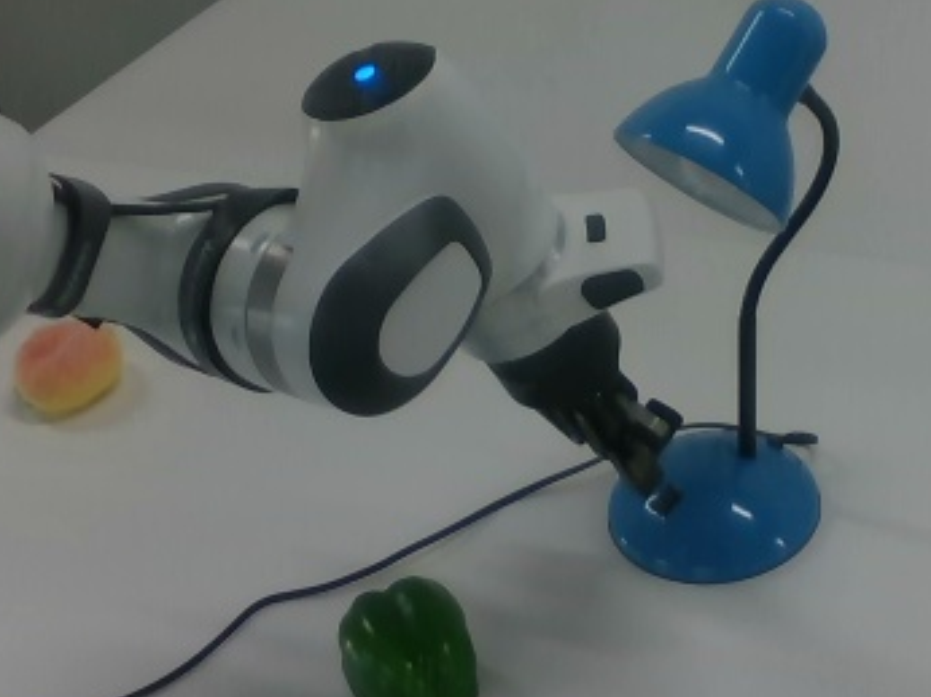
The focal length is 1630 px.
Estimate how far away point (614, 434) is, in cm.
95.5
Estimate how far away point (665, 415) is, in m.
0.928
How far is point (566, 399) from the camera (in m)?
0.906
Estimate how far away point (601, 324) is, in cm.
90.2
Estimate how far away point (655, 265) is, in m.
0.848
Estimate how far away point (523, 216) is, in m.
0.831
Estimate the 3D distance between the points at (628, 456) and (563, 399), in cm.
9.0
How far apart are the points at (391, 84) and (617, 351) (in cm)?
22.9
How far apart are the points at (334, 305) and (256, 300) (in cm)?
4.5
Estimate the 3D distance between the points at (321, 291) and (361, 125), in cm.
8.0
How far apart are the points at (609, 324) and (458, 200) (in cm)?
15.5
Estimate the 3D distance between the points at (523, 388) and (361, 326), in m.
0.174
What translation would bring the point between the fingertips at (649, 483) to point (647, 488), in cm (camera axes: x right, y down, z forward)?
-0.2, 0.2, -1.2
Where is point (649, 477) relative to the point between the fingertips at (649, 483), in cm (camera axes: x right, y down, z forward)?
-0.1, -0.6, -2.3
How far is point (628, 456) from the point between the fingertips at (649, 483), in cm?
5.2
